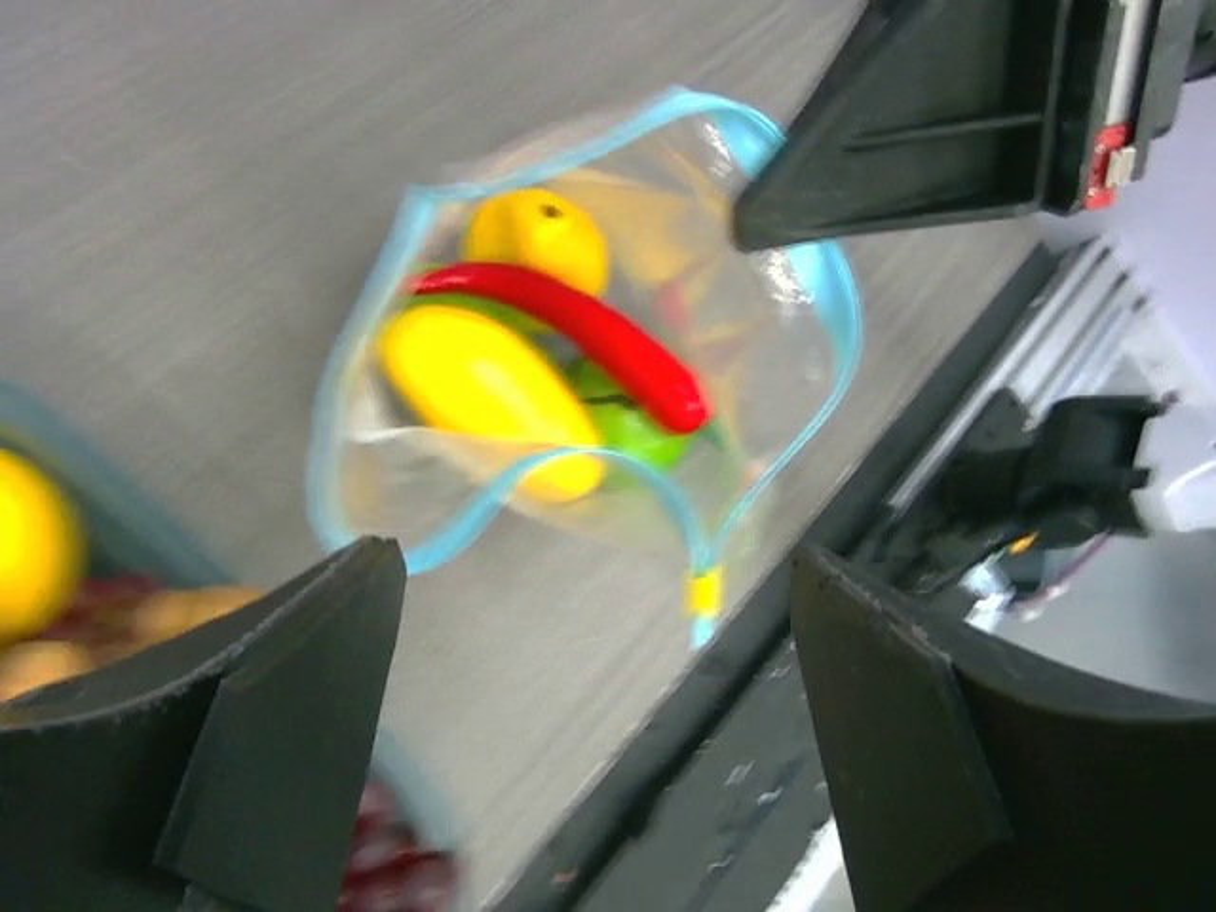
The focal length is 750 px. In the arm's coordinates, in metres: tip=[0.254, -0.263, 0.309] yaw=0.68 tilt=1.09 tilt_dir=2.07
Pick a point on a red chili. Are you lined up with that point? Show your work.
Red chili: at (648, 371)
Where the gripper would land if lowered vertically: (429, 582)
Error right in the picture ≈ 0.075 m
Error up in the picture ≈ 0.088 m
Picture right, in the arm's axes = (cos(yaw), sin(yaw)) = (cos(0.68), sin(0.68)) = (0.778, 0.629)
Picture up, in the arm's axes = (-sin(yaw), cos(yaw)) = (-0.629, 0.778)
Move = error right × picture right + error up × picture up = 0.075 × (0.778, 0.629) + 0.088 × (-0.629, 0.778) = (0.003, 0.116) m
Goal = tip + move = (0.254, -0.263) + (0.003, 0.116) = (0.257, -0.147) m
Distance to move = √(0.003² + 0.116²) = 0.116 m
Lined up (within 0.02 m)? 0.116 ≥ 0.02, so no
